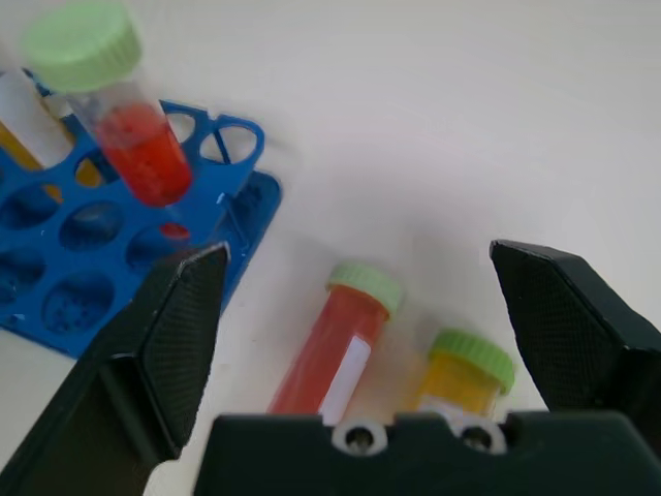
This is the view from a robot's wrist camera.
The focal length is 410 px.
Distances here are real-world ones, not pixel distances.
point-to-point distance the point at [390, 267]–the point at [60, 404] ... 16.7 cm
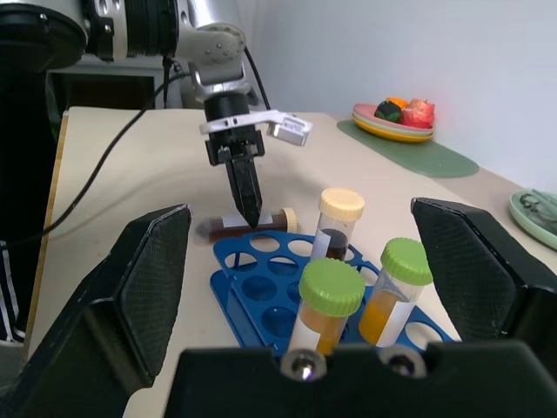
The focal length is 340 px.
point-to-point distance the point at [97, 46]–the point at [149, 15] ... 4.7 cm
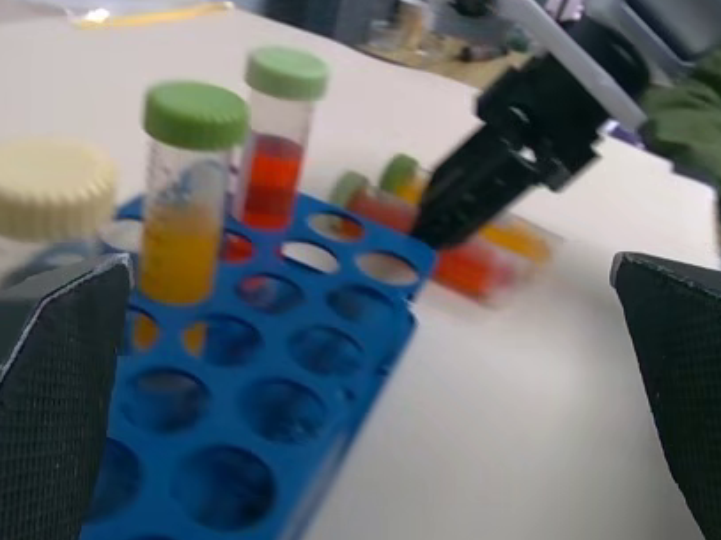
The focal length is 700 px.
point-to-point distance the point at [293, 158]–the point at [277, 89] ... 3.5 cm
